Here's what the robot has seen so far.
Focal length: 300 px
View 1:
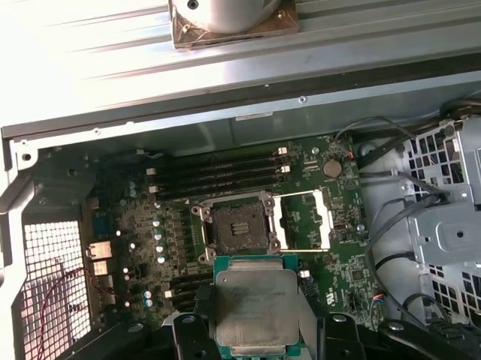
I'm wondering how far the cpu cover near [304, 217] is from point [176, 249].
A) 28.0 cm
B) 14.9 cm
B

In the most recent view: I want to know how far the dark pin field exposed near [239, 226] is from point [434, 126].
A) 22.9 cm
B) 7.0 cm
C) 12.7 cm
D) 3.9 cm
A

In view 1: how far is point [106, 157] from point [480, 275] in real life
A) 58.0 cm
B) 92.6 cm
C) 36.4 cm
C

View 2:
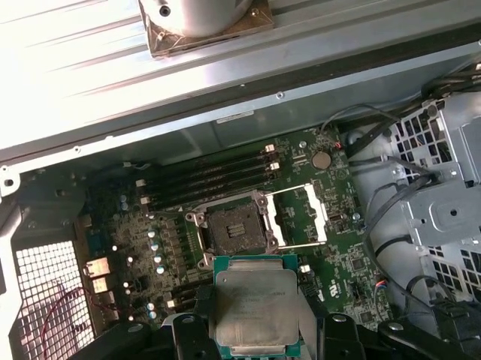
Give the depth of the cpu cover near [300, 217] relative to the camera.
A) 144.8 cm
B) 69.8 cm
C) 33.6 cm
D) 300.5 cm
C

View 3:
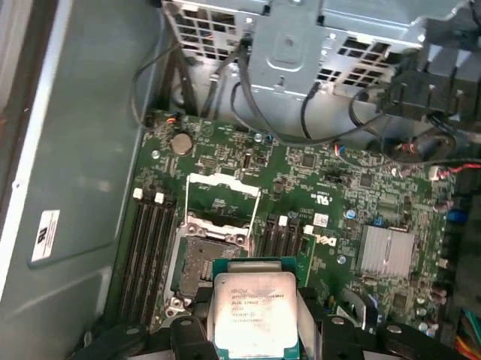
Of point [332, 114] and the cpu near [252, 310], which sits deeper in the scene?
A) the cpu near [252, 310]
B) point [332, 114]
B

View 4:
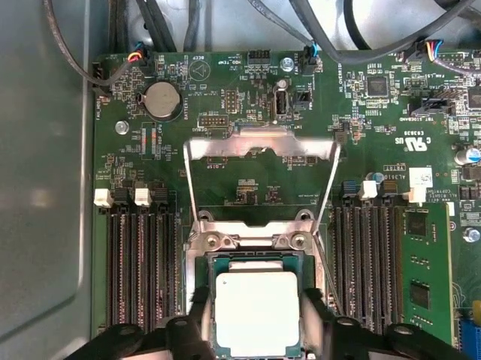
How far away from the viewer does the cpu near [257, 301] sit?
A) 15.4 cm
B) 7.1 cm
A

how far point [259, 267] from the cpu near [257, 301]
1.7 cm

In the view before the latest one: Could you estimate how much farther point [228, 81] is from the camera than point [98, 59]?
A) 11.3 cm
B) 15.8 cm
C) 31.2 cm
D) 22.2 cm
A

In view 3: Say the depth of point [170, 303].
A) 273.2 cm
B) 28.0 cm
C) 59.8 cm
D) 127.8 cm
B

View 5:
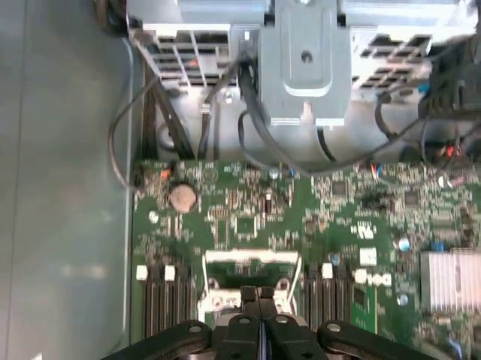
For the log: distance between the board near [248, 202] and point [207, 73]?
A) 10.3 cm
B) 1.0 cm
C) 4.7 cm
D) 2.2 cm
A

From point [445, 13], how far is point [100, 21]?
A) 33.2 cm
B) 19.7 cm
B

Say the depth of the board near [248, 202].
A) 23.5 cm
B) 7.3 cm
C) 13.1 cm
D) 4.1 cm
A

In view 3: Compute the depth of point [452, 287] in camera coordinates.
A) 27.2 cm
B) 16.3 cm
A

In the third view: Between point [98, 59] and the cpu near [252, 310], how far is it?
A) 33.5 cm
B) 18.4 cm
B

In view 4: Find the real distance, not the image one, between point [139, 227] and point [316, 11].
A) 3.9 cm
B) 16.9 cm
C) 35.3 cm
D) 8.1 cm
B

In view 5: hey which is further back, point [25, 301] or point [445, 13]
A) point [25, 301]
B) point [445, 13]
B

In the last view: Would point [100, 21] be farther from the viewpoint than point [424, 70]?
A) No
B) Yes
A

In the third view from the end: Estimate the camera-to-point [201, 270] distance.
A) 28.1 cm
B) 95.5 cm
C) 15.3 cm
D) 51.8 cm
A

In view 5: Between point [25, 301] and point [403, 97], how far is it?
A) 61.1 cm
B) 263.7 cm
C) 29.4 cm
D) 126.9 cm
C

